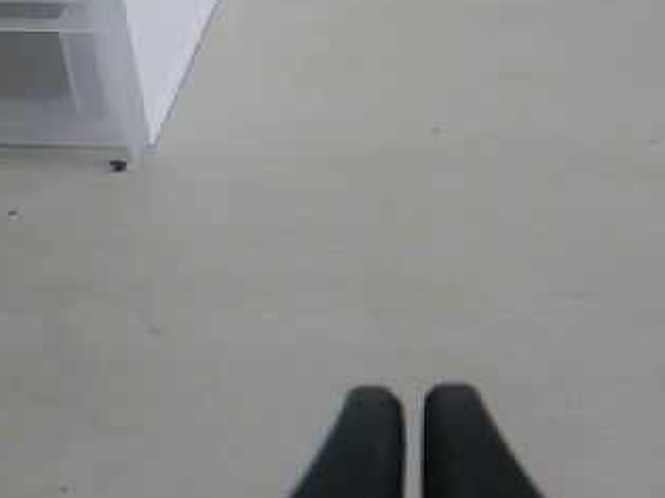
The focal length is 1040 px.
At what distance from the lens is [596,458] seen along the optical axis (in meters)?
0.338

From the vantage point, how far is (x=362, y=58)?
0.559 m

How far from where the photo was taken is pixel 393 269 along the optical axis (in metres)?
0.419

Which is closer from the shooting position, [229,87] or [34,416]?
[34,416]

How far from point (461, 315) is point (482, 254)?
38mm

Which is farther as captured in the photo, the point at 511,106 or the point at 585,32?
the point at 585,32

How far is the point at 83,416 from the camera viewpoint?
0.369 meters

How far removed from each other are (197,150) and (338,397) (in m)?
0.174

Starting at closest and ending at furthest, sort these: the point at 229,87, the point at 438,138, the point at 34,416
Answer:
the point at 34,416 → the point at 438,138 → the point at 229,87

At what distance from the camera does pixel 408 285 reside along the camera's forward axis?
0.410 meters

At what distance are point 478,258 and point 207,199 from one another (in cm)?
12.5

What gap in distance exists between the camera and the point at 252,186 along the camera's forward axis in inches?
18.49

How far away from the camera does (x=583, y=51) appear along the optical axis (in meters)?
0.553

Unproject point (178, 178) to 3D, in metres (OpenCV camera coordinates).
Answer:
(-0.069, -0.032, 0.479)

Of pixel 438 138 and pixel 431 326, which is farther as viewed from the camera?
pixel 438 138

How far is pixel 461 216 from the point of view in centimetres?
44.3

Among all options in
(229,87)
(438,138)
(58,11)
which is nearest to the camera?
(58,11)

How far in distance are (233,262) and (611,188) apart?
0.168 meters

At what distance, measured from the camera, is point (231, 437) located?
0.357 metres

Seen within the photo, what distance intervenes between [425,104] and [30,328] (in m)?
0.219

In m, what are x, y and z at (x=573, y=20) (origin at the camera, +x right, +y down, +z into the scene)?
(0.138, -0.132, 0.583)

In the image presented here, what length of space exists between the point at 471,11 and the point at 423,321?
0.880ft

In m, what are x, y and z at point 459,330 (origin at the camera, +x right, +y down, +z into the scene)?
(0.047, 0.030, 0.388)
